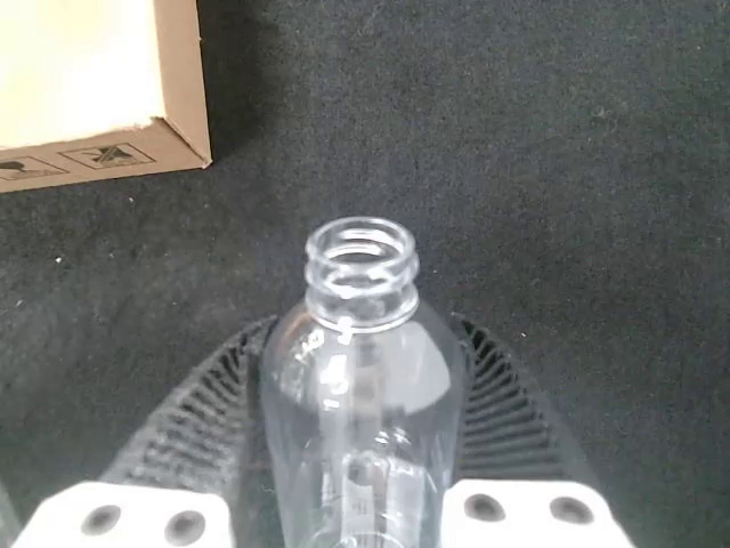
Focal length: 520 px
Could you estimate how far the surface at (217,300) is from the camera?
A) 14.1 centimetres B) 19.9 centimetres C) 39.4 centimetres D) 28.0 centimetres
B
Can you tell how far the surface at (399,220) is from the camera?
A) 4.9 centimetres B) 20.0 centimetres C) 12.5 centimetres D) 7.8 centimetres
B
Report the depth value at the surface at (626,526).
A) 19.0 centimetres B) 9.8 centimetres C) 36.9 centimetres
A
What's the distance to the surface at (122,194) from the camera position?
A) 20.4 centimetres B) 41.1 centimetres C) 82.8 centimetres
A
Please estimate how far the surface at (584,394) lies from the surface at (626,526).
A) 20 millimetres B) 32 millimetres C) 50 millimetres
C
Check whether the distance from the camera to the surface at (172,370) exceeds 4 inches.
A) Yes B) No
A
